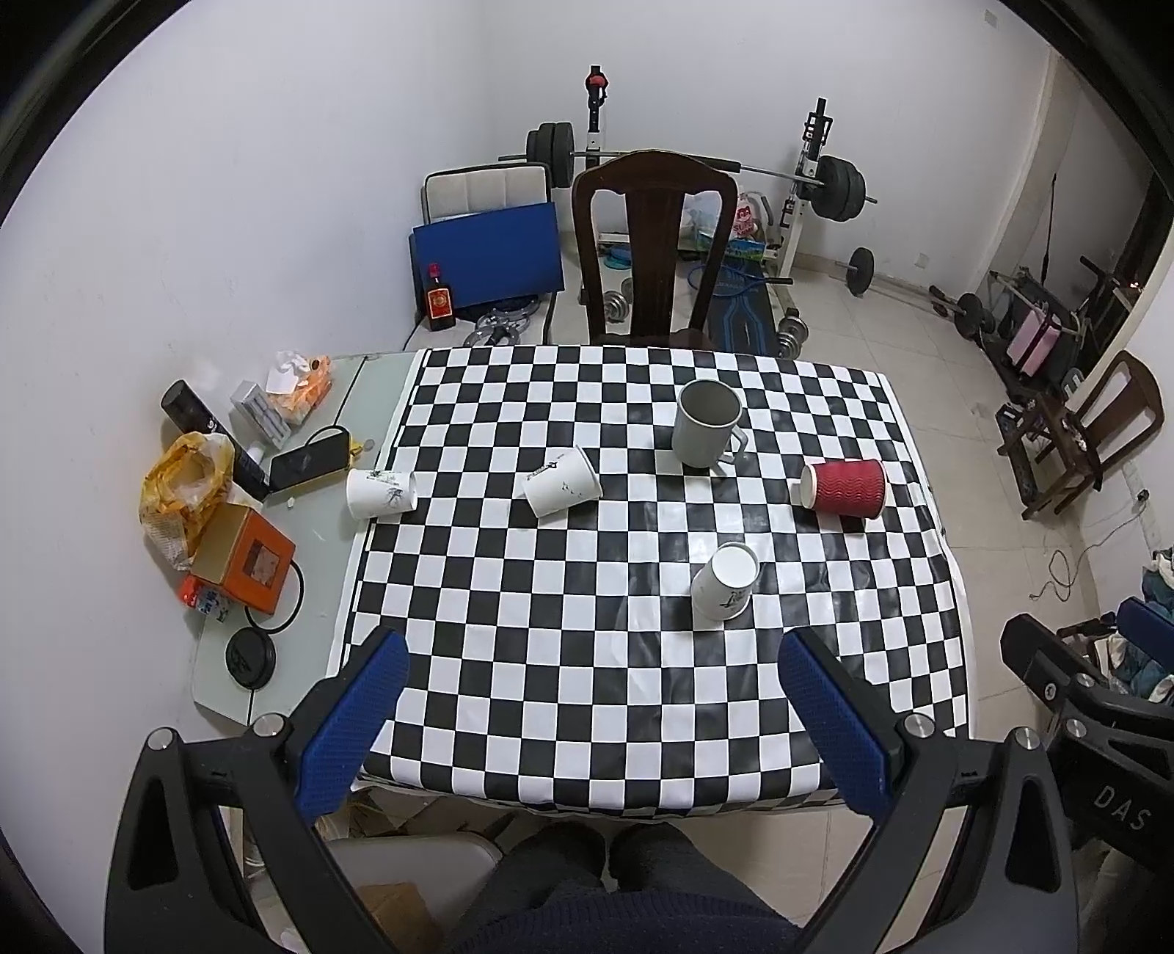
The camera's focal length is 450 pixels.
Question: Stitching this image onto the left end of a panorama, would the orange box at pixel (242, 555) sit nearer the stitch line than the far edge?
Answer: no

Question: From the viewpoint of someone facing the lens, which side is the red ribbed paper cup at pixel (850, 488) on when compared to the white paper cup at pixel (569, 481), left or right?
Answer: left

Question: A gripper sweeps horizontally across the image from the right edge to the left edge. Which does it pass first, the red ribbed paper cup at pixel (850, 488) or the white paper cup at pixel (569, 481)?
Answer: the red ribbed paper cup

